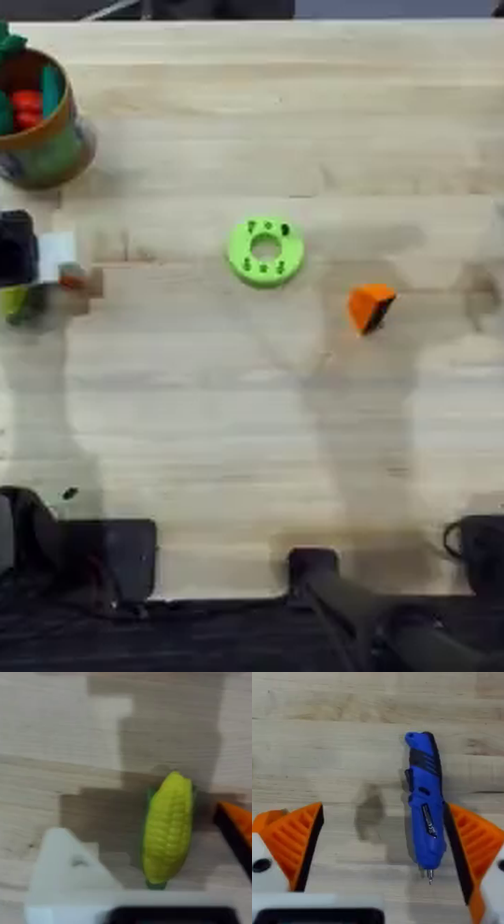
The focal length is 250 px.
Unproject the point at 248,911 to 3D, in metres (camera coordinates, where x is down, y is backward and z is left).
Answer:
(0.108, -0.251, -0.116)

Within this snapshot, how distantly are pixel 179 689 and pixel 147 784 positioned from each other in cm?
6.8

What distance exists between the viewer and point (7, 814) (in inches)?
7.72

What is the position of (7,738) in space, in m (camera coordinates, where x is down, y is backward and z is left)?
(-0.042, -0.173, 0.083)

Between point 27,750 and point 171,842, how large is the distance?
12.1 centimetres

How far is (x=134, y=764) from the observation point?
18.7 centimetres

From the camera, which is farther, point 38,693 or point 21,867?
point 21,867

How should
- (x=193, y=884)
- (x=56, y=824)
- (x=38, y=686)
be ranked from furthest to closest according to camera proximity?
(x=193, y=884), (x=56, y=824), (x=38, y=686)

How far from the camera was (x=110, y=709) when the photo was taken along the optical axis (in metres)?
0.172

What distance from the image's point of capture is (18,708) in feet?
0.547

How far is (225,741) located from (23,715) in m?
0.141

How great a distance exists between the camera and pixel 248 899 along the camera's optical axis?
24.6 centimetres

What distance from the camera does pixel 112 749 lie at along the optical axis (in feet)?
0.597

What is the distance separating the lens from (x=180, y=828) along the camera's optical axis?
0.177 metres

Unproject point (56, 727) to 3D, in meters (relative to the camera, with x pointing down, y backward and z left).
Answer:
(-0.049, -0.173, 0.048)

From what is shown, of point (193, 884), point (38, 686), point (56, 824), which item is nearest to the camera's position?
point (38, 686)

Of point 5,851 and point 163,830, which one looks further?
point 5,851

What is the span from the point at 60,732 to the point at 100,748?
30mm

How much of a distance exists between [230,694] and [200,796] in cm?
7.3

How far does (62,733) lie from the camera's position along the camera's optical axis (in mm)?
175

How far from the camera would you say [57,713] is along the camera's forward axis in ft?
0.557

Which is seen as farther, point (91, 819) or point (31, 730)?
point (91, 819)

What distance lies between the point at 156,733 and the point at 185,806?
0.054m
